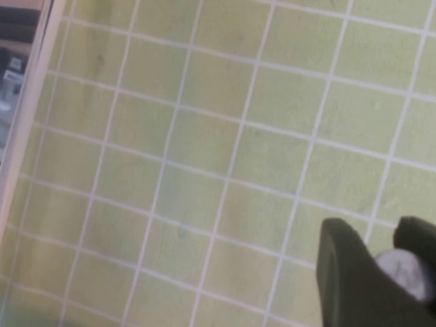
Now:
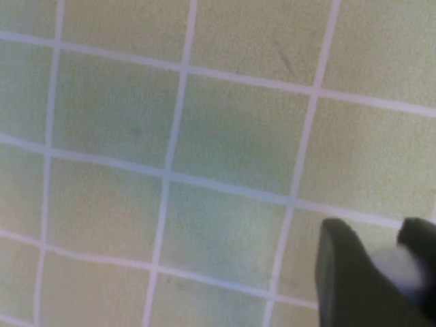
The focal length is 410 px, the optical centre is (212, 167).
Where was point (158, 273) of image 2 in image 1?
[244, 125]
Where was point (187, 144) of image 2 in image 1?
[271, 45]
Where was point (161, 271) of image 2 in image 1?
[246, 124]
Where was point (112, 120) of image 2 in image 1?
[229, 30]
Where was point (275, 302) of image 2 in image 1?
[314, 143]
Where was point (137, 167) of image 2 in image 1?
[240, 59]
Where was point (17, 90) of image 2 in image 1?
[176, 12]
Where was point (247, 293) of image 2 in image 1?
[298, 138]
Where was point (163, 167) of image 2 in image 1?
[255, 59]
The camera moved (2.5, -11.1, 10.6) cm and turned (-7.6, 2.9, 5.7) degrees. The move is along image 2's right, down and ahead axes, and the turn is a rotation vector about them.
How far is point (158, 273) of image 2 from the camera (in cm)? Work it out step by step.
In image 1: (244, 125)
Lens distortion: small
With the camera's turn undone = (244, 125) rotated by (7.6, -2.9, -5.7) degrees = (217, 67)
Shift in y = 67 - 273 = -206 px
Pixels from centre = 67 - 167 = -100 px
Depth = (focal length * move down - pixels from centre * move ahead) / shift = (410 * (-11.1) - (-100) * 10.6) / (-206) = (-4551 - (-1060)) / (-206) = -3491 / (-206) = 16.9 cm
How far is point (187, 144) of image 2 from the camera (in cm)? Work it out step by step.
In image 1: (271, 45)
Lens distortion: small
With the camera's turn undone = (271, 45) rotated by (7.6, -2.9, -5.7) degrees = (237, -21)
Shift in y = -21 - 144 = -165 px
Pixels from centre = -21 - 167 = -188 px
Depth = (focal length * move down - pixels from centre * move ahead) / shift = (410 * (-11.1) - (-188) * 10.6) / (-165) = (-4551 - (-1992.8)) / (-165) = -2558.2 / (-165) = 15.5 cm
